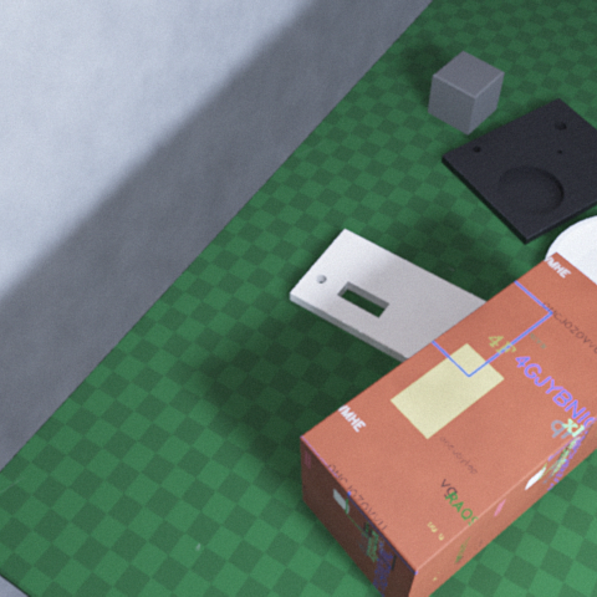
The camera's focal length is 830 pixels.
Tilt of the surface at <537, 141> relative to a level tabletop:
0°
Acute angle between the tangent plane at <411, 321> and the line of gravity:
90°
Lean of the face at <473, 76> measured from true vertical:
90°
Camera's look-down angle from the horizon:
55°
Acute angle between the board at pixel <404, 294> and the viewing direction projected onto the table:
53°
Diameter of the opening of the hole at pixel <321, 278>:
0.8 centimetres
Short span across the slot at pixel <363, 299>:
1.5 centimetres
